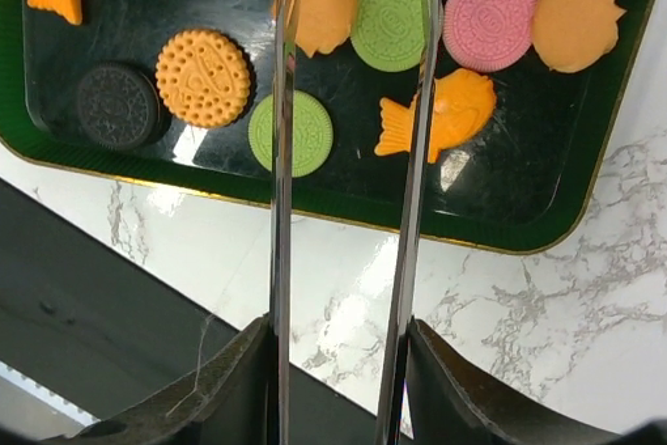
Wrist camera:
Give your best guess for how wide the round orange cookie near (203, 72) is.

4.8 cm.

